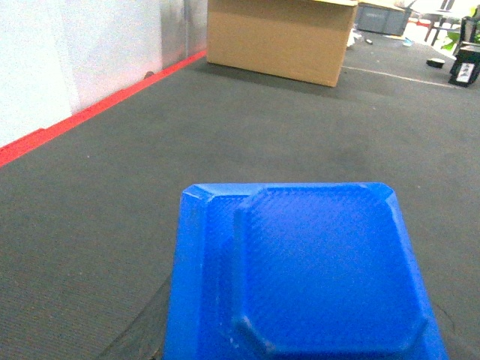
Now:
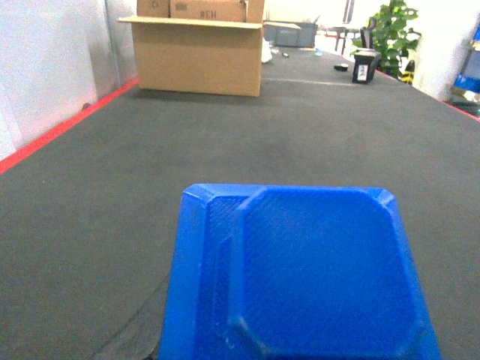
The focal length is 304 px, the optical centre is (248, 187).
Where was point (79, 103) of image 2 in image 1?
[143, 71]
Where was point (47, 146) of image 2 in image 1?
[101, 115]
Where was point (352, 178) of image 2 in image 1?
[449, 214]
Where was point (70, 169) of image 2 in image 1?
[118, 146]
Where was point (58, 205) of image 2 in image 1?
[96, 190]
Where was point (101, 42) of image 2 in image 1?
[175, 7]
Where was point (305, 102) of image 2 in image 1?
[390, 101]
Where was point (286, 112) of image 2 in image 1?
[366, 110]
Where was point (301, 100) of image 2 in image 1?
[385, 97]
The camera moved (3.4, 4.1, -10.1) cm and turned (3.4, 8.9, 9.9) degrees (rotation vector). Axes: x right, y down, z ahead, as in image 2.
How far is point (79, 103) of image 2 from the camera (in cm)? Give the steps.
In image 1: (143, 71)
Lens distortion: small
Without the rotation = (143, 71) rotated by (-3.4, -8.9, -9.9) degrees = (71, 108)
Parallax in x = 71 − 79 = -8 px, too small to triangulate
Depth by eye ≈ 92.3 cm
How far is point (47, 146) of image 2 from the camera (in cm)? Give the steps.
In image 1: (101, 115)
Lens distortion: small
Without the rotation = (101, 115) rotated by (-3.4, -8.9, -9.9) degrees = (30, 160)
Parallax in x = 30 − 47 = -17 px
Pixels from centre = 30 − 248 = -218 px
Depth = (focal length × move right − pixels from centre × move ahead) / parallax = (304 × 3.4 − (-218) × (-10.1)) / (-17) = (1033.6 − 2201.8) / (-17) = -1168.2 / (-17) = 68.7 cm
